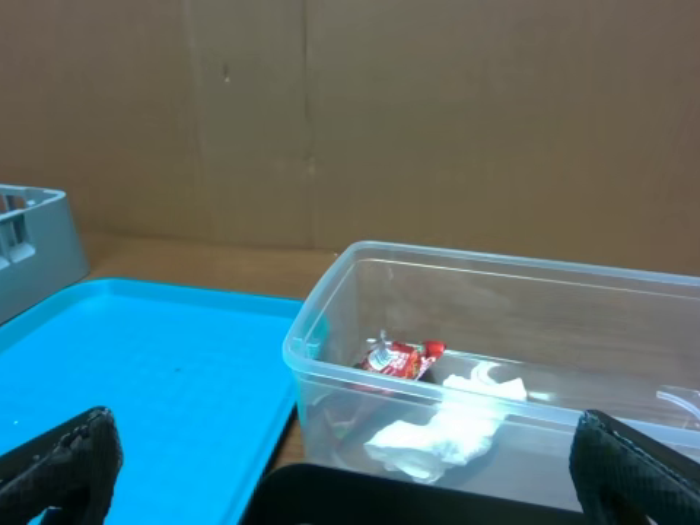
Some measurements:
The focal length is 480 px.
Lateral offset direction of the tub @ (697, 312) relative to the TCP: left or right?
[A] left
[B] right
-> B
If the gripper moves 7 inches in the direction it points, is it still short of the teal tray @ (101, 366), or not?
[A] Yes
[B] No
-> A
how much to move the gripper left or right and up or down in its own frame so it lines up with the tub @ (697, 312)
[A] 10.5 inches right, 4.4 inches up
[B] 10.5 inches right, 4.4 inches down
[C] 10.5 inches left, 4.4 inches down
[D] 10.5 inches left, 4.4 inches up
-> B
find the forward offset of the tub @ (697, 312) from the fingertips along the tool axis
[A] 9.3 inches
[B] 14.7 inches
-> A
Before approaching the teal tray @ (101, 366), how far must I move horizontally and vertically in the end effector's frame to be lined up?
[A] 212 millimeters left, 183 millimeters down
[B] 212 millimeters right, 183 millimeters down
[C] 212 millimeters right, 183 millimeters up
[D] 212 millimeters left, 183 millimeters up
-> A
